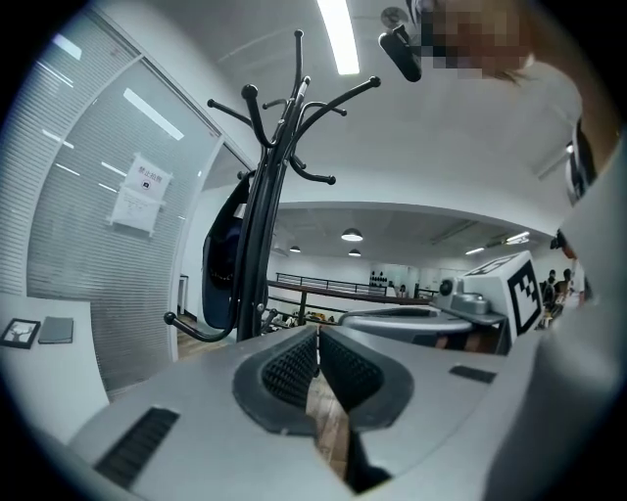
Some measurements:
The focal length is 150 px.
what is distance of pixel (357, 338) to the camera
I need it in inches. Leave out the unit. 3.2
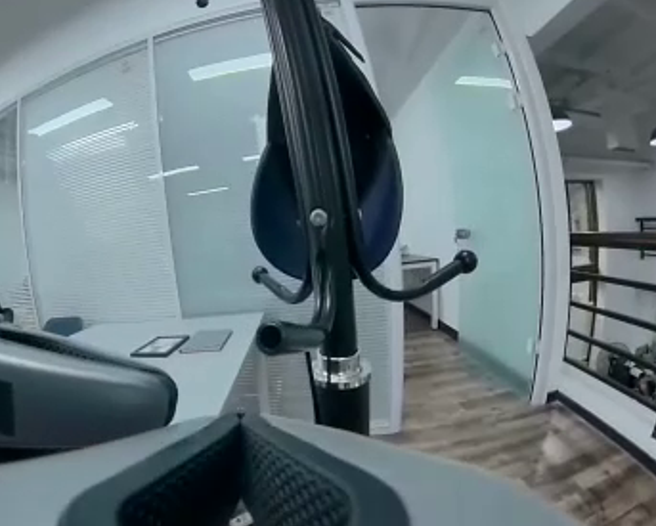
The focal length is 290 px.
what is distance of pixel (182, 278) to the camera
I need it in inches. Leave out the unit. 52.2
